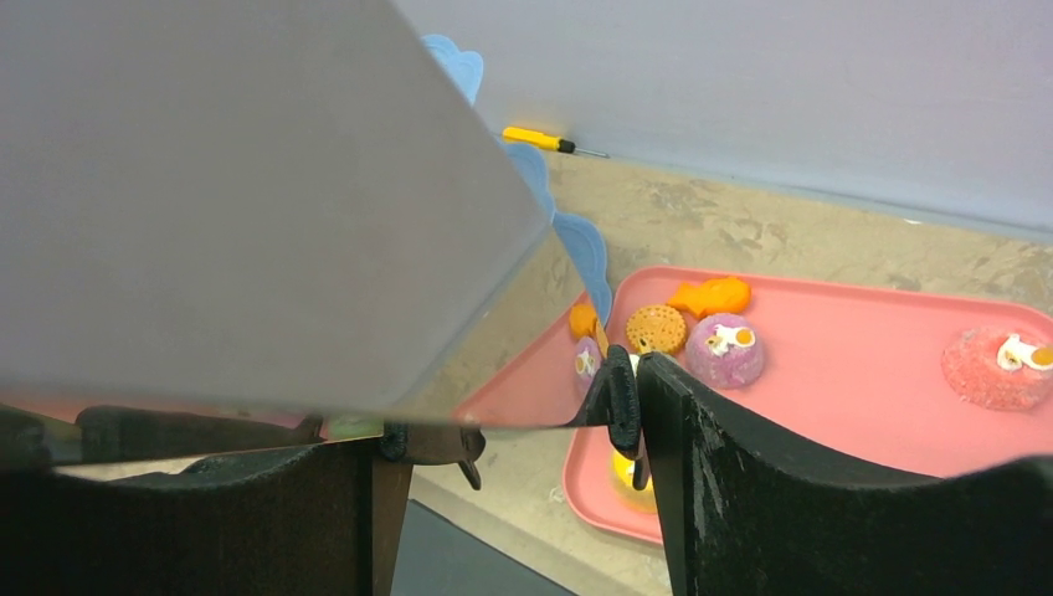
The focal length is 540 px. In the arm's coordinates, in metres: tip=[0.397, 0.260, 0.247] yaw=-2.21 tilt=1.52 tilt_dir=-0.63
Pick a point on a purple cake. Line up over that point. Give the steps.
Purple cake: at (724, 350)
Going straight down, the gripper lands at: (622, 550)
Gap right in the image ≈ 0.085 m
Gap up in the image ≈ 0.118 m
Image right, in the arm's axes = (cos(yaw), sin(yaw)) = (cos(-2.21), sin(-2.21)) = (-0.597, -0.803)
Image up, in the arm's axes = (-sin(yaw), cos(yaw)) = (0.803, -0.597)
Move = gap right · image right + gap up · image up = 0.085 · (-0.597, -0.803) + 0.118 · (0.803, -0.597) = (0.044, -0.139) m
Target = tip + move = (0.397, 0.260) + (0.044, -0.139) = (0.441, 0.121) m
Distance to move = √(0.044² + (-0.139)²) = 0.146 m
Already lined up (within 0.02 m)? 0.146 ≥ 0.02, so no
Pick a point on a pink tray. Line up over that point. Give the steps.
Pink tray: at (868, 410)
Going straight down, the gripper lands at: (622, 550)
Gap right in the image ≈ 0.172 m
Gap up in the image ≈ 0.078 m
Image right, in the arm's axes = (cos(yaw), sin(yaw)) = (cos(-2.21), sin(-2.21)) = (-0.597, -0.803)
Image up, in the arm's axes = (-sin(yaw), cos(yaw)) = (0.803, -0.597)
Move = gap right · image right + gap up · image up = 0.172 · (-0.597, -0.803) + 0.078 · (0.803, -0.597) = (-0.040, -0.185) m
Target = tip + move = (0.397, 0.260) + (-0.040, -0.185) = (0.357, 0.075) m
Distance to move = √((-0.040)² + (-0.185)²) = 0.189 m
Already lined up (within 0.02 m)? 0.189 ≥ 0.02, so no
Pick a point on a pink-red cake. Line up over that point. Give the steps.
Pink-red cake: at (992, 366)
Going straight down, the gripper lands at: (622, 550)
Gap right in the image ≈ 0.242 m
Gap up in the image ≈ 0.089 m
Image right, in the arm's axes = (cos(yaw), sin(yaw)) = (cos(-2.21), sin(-2.21)) = (-0.597, -0.803)
Image up, in the arm's axes = (-sin(yaw), cos(yaw)) = (0.803, -0.597)
Move = gap right · image right + gap up · image up = 0.242 · (-0.597, -0.803) + 0.089 · (0.803, -0.597) = (-0.073, -0.247) m
Target = tip + move = (0.397, 0.260) + (-0.073, -0.247) = (0.324, 0.013) m
Distance to move = √((-0.073)² + (-0.247)²) = 0.258 m
Already lined up (within 0.02 m)? 0.258 ≥ 0.02, so no
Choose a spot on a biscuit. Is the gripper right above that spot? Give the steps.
Biscuit: at (655, 328)
Going straight down, the gripper lands at: (622, 550)
Gap right in the image ≈ 0.041 m
Gap up in the image ≈ 0.156 m
Image right, in the arm's axes = (cos(yaw), sin(yaw)) = (cos(-2.21), sin(-2.21)) = (-0.597, -0.803)
Image up, in the arm's axes = (-sin(yaw), cos(yaw)) = (0.803, -0.597)
Move = gap right · image right + gap up · image up = 0.041 · (-0.597, -0.803) + 0.156 · (0.803, -0.597) = (0.101, -0.126) m
Target = tip + move = (0.397, 0.260) + (0.101, -0.126) = (0.498, 0.134) m
Distance to move = √(0.101² + (-0.126)²) = 0.161 m
Lined up (within 0.02 m)? 0.161 ≥ 0.02, so no
